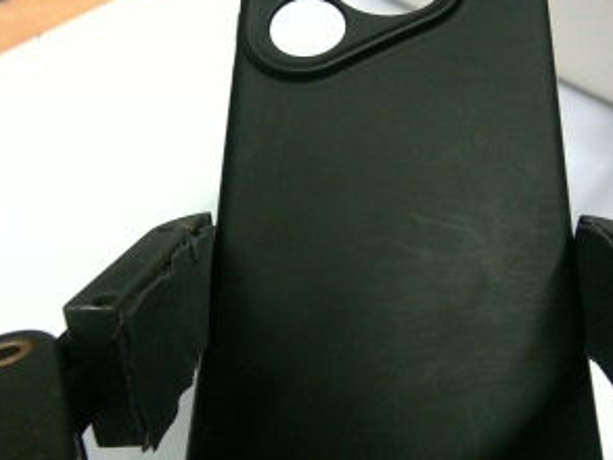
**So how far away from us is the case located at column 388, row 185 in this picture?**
0.086 metres

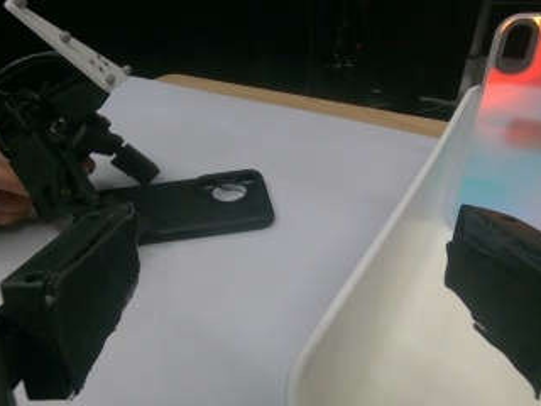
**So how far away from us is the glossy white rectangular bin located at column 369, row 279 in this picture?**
0.133 metres

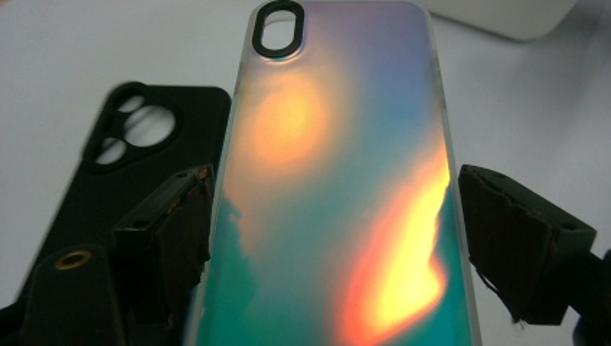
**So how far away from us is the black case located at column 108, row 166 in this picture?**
0.166 metres

